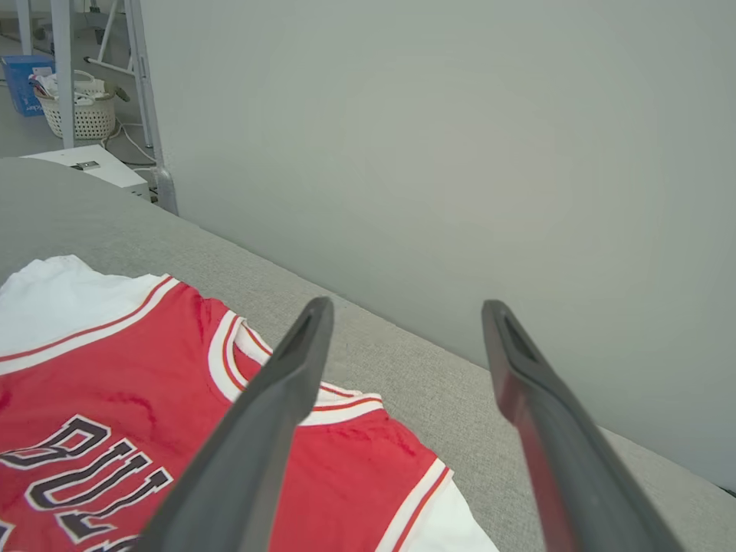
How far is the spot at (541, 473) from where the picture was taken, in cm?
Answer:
6.7 cm, roughly.
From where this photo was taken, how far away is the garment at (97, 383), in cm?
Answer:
Somewhere near 28.0 cm.
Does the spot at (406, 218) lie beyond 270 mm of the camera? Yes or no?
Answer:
Yes
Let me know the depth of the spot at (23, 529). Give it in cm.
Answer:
Around 19.6 cm.
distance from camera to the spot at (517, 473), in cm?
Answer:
It's about 30.1 cm away.
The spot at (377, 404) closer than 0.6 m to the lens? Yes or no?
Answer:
Yes
